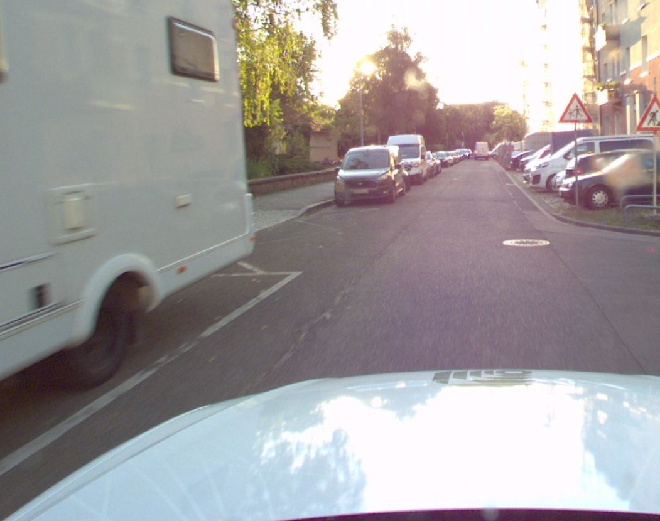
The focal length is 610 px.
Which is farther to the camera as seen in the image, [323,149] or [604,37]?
[323,149]

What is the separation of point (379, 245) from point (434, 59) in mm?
55991

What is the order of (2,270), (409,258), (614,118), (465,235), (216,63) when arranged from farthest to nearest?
(614,118)
(465,235)
(409,258)
(216,63)
(2,270)

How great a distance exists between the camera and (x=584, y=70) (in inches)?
1508

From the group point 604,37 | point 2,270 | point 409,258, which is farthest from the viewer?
point 604,37

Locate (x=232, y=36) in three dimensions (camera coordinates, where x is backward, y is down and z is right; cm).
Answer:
(-643, -229, -99)

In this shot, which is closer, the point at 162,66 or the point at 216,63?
the point at 162,66

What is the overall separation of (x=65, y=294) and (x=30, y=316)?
343 millimetres

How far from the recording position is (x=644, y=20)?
26.9 metres

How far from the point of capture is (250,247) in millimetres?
6930

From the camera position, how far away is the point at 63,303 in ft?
13.8

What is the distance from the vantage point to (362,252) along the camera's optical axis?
9743 mm

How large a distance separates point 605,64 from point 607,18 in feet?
10.5

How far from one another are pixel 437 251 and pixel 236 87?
423 centimetres

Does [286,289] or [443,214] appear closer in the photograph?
[286,289]

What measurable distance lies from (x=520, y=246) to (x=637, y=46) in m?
25.8

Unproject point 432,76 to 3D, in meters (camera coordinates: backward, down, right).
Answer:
(-63.82, -19.58, 11.19)

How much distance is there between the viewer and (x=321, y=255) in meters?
9.76

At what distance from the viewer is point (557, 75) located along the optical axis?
50.7 m

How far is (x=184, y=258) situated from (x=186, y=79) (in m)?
1.51

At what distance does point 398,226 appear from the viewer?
42.4 ft

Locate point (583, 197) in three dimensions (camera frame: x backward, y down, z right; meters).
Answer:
(-13.99, -1.40, 6.18)

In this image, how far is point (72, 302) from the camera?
426 cm
